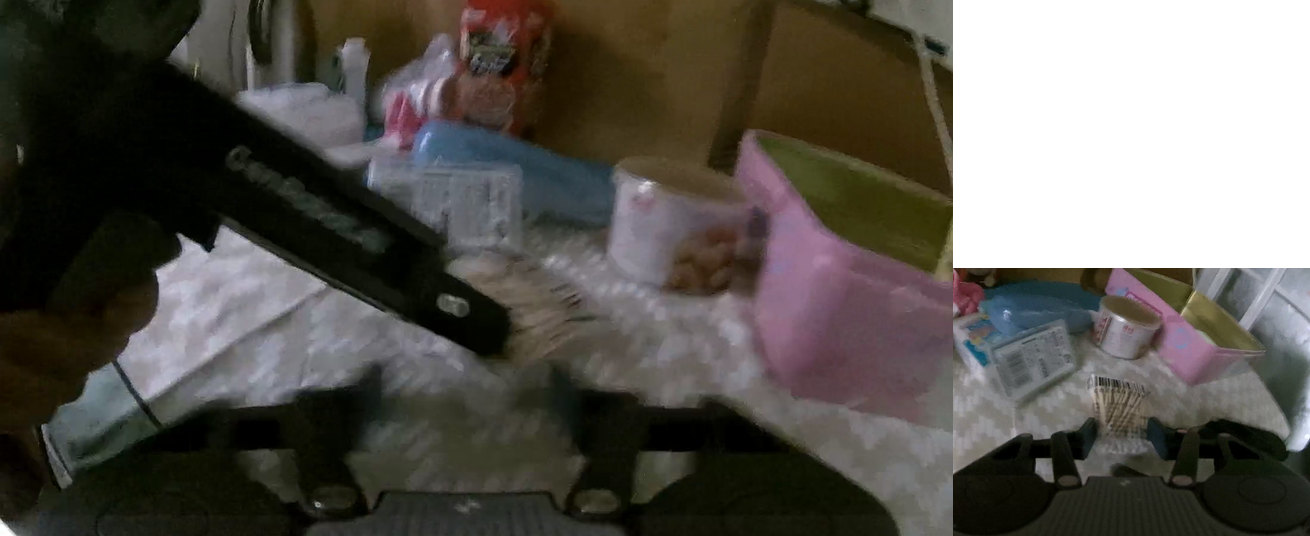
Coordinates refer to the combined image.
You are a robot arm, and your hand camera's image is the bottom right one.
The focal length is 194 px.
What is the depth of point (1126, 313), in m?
0.23
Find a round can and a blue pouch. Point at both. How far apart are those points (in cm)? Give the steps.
Round can: at (1125, 329), depth ≈ 22.1 cm
Blue pouch: at (1037, 308), depth ≈ 16.7 cm
Gap in the image plane ≈ 8.7 cm
Depth gap = 22.1 - 16.7 = 5.4 cm
Straight-line distance = √(gap in the image plane² + depth gap²) = √(8.7² + 5.4²) = 10.2 cm
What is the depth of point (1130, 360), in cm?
25.2
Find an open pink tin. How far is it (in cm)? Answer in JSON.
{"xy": [1185, 345], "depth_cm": 25.1}
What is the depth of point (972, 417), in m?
0.12
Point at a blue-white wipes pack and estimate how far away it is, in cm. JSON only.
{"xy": [976, 344], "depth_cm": 13.1}
